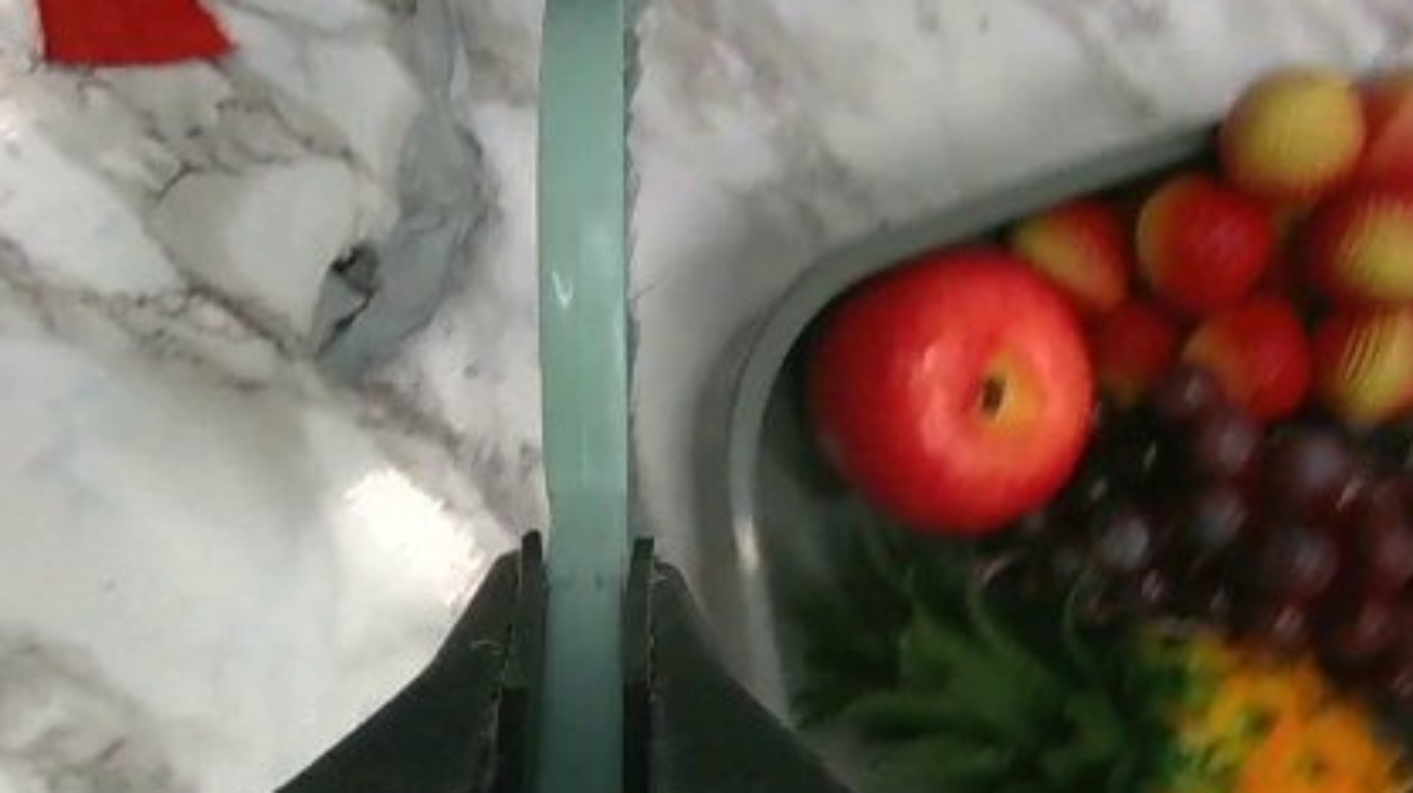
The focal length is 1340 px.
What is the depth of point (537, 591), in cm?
13.1
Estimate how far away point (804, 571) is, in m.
0.404
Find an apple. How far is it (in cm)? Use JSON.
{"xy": [957, 381], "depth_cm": 34.4}
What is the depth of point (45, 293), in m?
0.320
